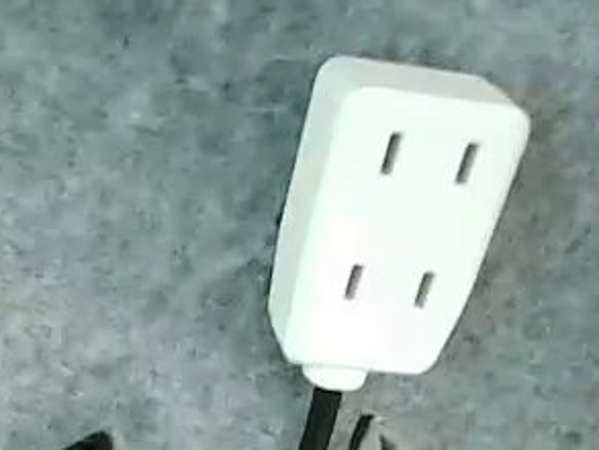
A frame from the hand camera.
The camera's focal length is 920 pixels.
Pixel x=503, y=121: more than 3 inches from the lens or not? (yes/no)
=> Yes
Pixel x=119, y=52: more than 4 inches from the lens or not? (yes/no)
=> Yes
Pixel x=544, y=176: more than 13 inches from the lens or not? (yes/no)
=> No
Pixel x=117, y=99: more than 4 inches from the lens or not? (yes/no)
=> Yes
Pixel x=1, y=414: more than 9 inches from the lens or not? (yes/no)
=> No
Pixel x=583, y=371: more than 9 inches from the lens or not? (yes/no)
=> No
